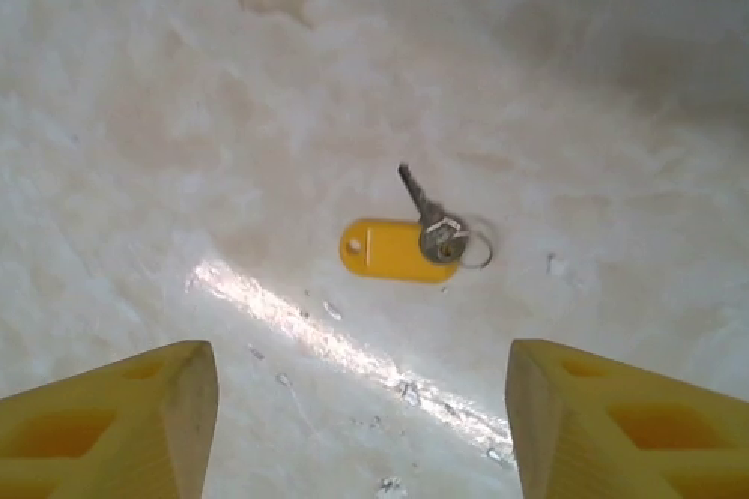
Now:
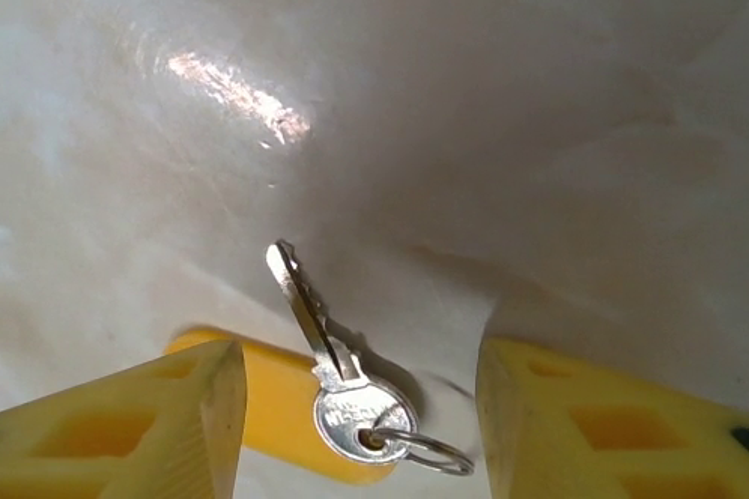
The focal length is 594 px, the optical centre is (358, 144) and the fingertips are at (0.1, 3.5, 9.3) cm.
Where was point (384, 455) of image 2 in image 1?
[452, 258]
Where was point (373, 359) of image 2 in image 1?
[446, 212]
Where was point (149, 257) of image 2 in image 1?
[337, 189]
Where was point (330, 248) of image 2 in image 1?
[425, 162]
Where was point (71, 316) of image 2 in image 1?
[288, 233]
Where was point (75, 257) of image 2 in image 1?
[297, 197]
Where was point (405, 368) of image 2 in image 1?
[461, 215]
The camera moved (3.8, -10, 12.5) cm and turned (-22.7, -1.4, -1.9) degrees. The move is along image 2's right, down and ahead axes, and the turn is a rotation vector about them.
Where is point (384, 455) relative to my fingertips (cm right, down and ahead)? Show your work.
Match in image 1: (452, 258)
Lens distortion: small
Corrected for the turn = (452, 258) rotated by (22.7, 1.4, 1.9) degrees = (467, 23)
Disparity in y = 23 − 455 = -432 px
Pixels from centre = 23 − 144 = -121 px
Depth = (focal length × move down − pixels from centre × move ahead) ÷ disparity = (594 × (-10) − (-121) × 12.5) ÷ (-432) = (-5940 − (-1512.5)) ÷ (-432) = -4427.5 ÷ (-432) = 10.2 cm
Right of the camera = (x − centre x) × depth ÷ focal length = (384 − 358) × 10.2 ÷ 594 = 0.4 cm
Down from the camera = (y − centre y) × depth ÷ focal length = (455 − 144) × 10.2 ÷ 594 = 5.3 cm
From the fingertips = (right, down, depth) − fingertips = (0.4, 5.3, 10.2) − (0.1, 3.5, 9.3) = (0.3, 1.8, 0.9) cm
Would the fingertips close on that exact spot? no
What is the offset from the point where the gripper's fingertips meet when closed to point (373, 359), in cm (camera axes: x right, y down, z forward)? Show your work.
Match in image 1: (446, 212)
Lens distortion: small
Corrected for the turn = (446, 212) rotated by (22.7, 1.4, 1.9) degrees = (466, -25)
Disparity in y = -25 − 359 = -384 px
Pixels from centre = -25 − 144 = -169 px
Depth = (focal length × move down − pixels from centre × move ahead) ÷ disparity = (594 × (-10) − (-169) × 12.5) ÷ (-384) = (-5940 − (-2112.5)) ÷ (-384) = -3827.5 ÷ (-384) = 10.0 cm
Right of the camera = (x − centre x) × depth ÷ focal length = (373 − 358) × 10.0 ÷ 594 = 0.3 cm
Down from the camera = (y − centre y) × depth ÷ focal length = (359 − 144) × 10.0 ÷ 594 = 3.6 cm
From the fingertips = (right, down, depth) − fingertips = (0.3, 3.6, 10.0) − (0.1, 3.5, 9.3) = (0.2, 0.1, 0.7) cm
Would the fingertips close on that exact spot? maybe
